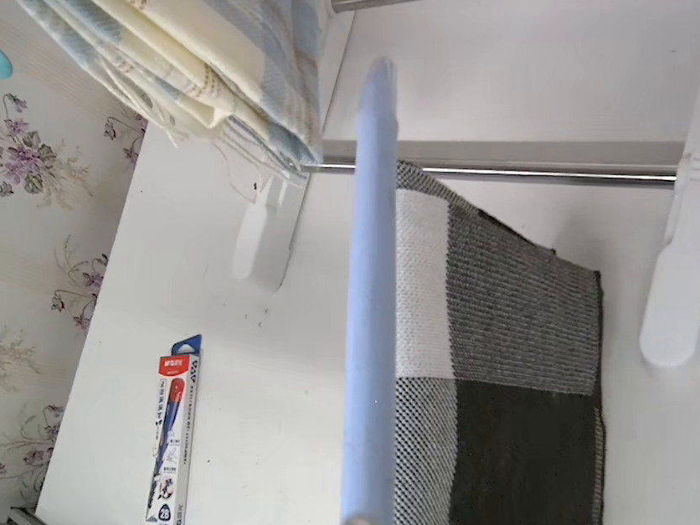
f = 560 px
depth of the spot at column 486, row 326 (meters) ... 0.268
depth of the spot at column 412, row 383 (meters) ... 0.223
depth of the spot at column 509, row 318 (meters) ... 0.286
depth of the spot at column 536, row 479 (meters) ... 0.286
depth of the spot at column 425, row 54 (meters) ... 0.556
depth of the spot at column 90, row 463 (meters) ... 0.648
